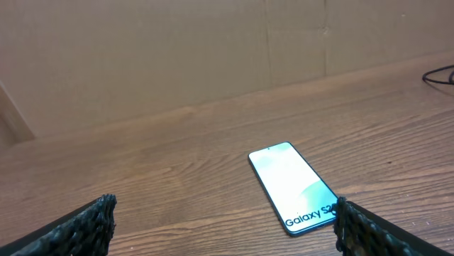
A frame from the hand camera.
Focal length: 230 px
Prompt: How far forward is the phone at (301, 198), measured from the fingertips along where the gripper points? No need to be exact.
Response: It's 15 cm.

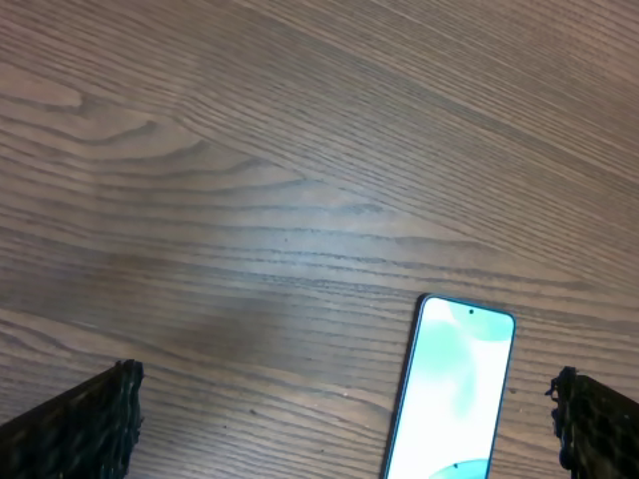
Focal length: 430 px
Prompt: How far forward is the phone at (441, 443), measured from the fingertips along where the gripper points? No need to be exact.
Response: It's 13 cm.

